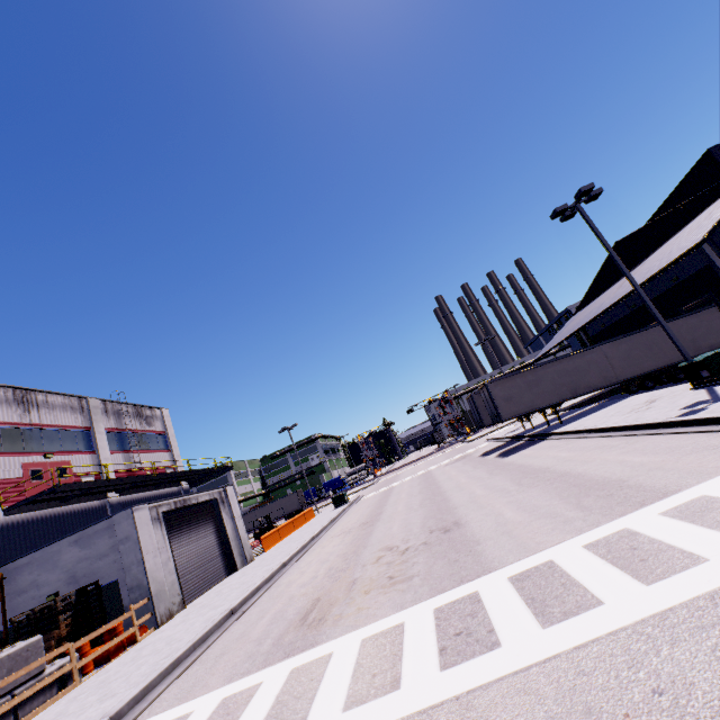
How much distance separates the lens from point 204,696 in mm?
6969

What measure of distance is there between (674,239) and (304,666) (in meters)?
28.8

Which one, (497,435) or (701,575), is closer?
(701,575)

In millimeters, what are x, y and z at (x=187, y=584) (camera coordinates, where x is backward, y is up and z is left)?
(-17406, -10852, 8350)

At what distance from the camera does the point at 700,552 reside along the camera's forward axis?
15.4 ft

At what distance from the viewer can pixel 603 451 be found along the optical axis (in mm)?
12219

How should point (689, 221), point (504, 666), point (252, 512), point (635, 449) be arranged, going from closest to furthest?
point (504, 666)
point (635, 449)
point (689, 221)
point (252, 512)

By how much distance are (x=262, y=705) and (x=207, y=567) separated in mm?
16086

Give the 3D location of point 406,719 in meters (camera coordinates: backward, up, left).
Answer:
(-4.07, -4.06, -0.53)

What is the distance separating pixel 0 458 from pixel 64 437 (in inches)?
168

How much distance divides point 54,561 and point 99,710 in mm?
11002

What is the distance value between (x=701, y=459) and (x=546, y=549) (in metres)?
4.24

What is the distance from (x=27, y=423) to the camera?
21.5 meters

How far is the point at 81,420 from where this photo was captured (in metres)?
25.2

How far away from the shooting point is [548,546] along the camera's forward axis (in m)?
6.87

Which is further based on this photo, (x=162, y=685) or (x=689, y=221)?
(x=689, y=221)

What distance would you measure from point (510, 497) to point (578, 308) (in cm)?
3276

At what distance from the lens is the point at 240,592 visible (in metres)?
14.4

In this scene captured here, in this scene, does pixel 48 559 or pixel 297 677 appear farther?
pixel 48 559

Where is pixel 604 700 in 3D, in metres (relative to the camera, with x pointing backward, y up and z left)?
(-3.24, -3.06, -2.20)

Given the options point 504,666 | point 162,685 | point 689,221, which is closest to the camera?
point 504,666

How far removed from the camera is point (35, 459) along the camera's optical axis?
69.1 feet

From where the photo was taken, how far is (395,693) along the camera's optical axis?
15.1ft
